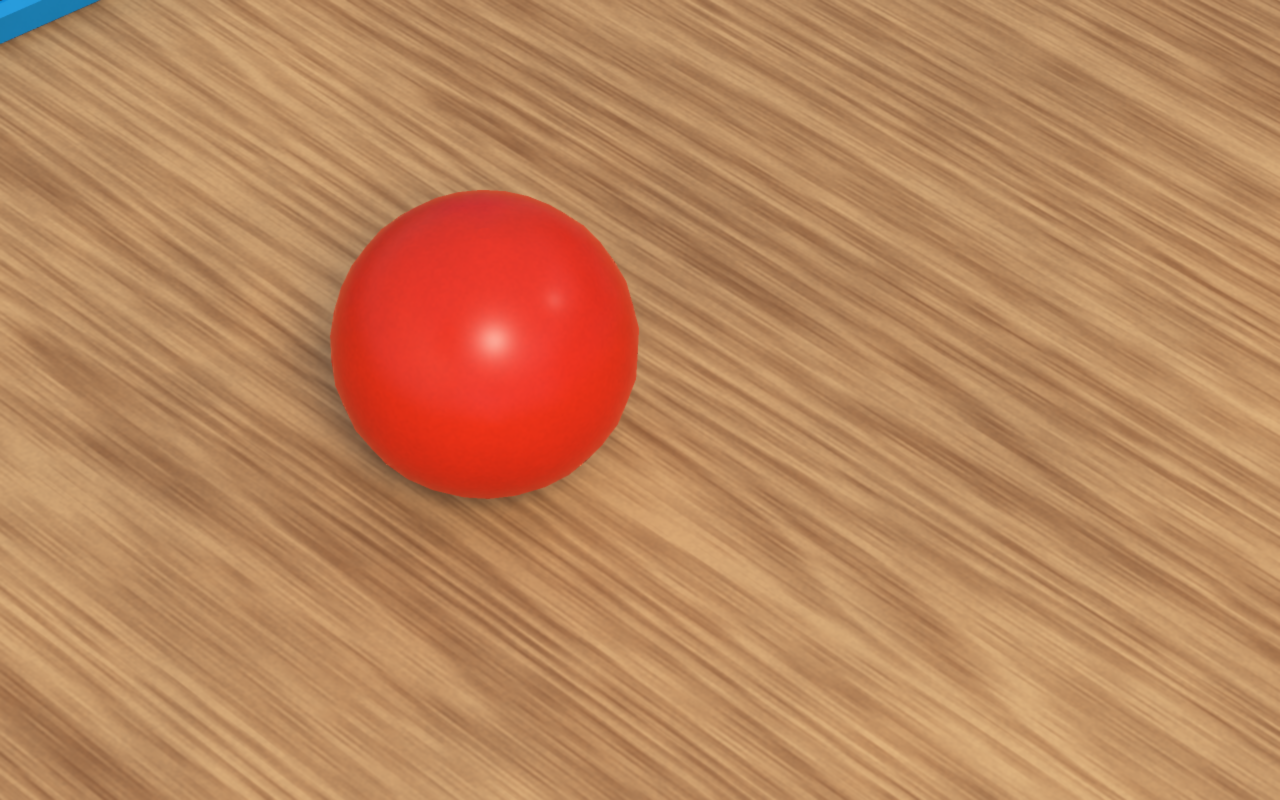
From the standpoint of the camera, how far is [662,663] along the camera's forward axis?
1.419ft

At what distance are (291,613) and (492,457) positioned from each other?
3.6 cm

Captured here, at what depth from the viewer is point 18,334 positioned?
470 mm

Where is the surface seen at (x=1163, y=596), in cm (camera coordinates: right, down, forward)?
(7.3, 2.7, 44.4)

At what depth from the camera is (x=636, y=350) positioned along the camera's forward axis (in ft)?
1.44

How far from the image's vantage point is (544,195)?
495 millimetres

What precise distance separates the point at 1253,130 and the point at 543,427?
0.484 ft

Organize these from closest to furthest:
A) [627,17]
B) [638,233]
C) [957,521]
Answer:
[957,521] → [638,233] → [627,17]

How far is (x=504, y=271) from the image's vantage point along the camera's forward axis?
42.4 cm

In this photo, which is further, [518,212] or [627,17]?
[627,17]

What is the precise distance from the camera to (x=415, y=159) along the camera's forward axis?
49.9 cm

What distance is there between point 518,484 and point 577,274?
0.03 meters

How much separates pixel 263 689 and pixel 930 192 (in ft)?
0.46

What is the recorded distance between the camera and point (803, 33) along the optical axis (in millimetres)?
523

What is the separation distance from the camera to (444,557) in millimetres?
444

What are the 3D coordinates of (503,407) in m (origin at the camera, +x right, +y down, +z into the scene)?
(-0.018, 0.001, 0.423)

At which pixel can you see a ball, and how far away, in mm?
[484, 344], 421 mm

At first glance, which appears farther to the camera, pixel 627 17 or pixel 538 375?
pixel 627 17
